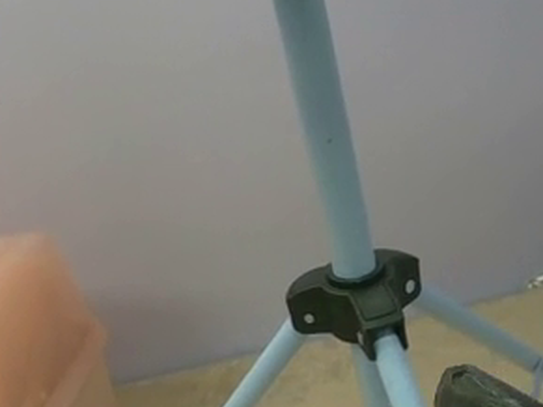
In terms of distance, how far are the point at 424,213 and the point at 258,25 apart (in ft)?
0.75

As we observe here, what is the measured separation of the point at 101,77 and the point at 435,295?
394 millimetres

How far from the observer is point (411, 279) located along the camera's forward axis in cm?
37.0

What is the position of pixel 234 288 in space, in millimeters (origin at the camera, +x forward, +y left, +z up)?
(769, 37, -82)

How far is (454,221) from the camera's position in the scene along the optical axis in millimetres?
761

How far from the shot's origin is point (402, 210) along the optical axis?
0.75 m

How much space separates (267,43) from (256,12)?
27 mm

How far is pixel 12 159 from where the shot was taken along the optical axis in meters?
0.71

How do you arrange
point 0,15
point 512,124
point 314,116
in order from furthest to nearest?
point 512,124
point 0,15
point 314,116

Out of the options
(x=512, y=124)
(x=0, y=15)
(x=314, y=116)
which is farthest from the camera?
(x=512, y=124)

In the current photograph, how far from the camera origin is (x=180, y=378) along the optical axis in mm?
760

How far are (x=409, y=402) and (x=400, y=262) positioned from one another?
0.06 metres

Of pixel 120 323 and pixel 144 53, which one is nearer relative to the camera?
pixel 144 53

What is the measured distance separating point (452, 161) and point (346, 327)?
422 mm

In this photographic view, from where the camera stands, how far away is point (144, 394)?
29.38 inches

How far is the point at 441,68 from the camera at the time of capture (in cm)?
71.2

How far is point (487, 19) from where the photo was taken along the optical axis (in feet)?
2.30

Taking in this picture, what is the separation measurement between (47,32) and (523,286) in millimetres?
489

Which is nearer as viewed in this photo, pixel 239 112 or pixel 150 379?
pixel 239 112

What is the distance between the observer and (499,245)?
2.539 feet

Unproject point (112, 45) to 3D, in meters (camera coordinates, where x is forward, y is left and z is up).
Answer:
(0.681, 0.132, 0.129)

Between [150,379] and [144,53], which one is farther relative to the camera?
[150,379]

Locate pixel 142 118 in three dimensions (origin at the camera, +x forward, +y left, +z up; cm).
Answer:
(70.5, 11.2, 7.2)
